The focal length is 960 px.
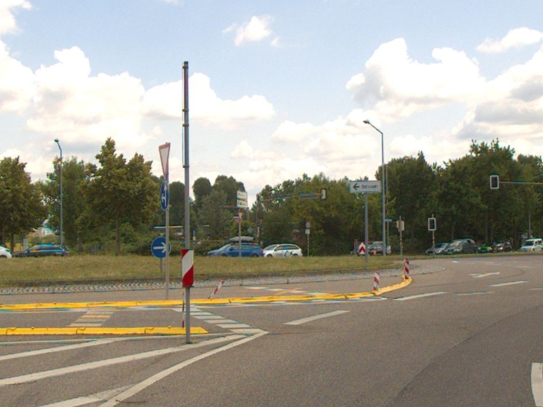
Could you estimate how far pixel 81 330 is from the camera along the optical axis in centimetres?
1404

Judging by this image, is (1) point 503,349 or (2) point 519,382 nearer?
(2) point 519,382

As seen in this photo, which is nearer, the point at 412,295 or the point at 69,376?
the point at 69,376

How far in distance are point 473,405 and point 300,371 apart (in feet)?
8.30

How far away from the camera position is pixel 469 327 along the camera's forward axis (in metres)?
15.8

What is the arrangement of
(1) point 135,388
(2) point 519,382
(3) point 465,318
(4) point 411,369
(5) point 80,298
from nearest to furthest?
(1) point 135,388, (2) point 519,382, (4) point 411,369, (3) point 465,318, (5) point 80,298

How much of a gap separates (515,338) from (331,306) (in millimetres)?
5540

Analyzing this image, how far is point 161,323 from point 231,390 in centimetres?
649

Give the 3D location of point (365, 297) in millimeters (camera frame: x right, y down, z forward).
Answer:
(2118, 2017, 21596)

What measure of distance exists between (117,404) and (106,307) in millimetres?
10463

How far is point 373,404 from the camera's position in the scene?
883 centimetres

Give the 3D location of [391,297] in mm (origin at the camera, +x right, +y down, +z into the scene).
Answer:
(2680, 2016, 21532)

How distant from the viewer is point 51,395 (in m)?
8.99

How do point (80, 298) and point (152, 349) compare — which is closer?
point (152, 349)

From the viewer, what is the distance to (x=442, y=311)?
18451mm

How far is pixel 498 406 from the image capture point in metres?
8.71

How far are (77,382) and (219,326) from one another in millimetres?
5720

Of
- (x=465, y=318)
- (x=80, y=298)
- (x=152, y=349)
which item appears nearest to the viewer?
(x=152, y=349)

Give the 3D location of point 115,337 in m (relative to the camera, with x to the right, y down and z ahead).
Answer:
(-2.24, 1.83, 13.79)

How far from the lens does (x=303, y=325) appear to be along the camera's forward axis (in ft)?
51.5

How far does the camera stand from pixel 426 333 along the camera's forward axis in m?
14.9

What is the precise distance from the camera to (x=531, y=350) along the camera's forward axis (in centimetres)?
1277

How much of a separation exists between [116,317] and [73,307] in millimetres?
2205
